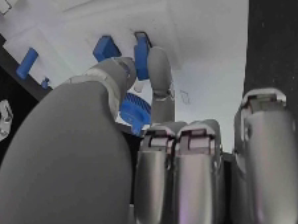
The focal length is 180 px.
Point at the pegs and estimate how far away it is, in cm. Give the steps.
Position in the image: (106, 45)
Opposite edges: (93, 55), (115, 43)
Size in the image = √((115 − 93)² + (55 − 43)²) = 25 px
Real size ≈ 2.1 cm
Distance from the camera = focal length × real size ÷ size in the image = 180 × 2.1 ÷ 25 = 15.1 cm
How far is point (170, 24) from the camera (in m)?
0.119
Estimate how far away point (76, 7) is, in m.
0.148
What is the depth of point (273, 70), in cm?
11.6
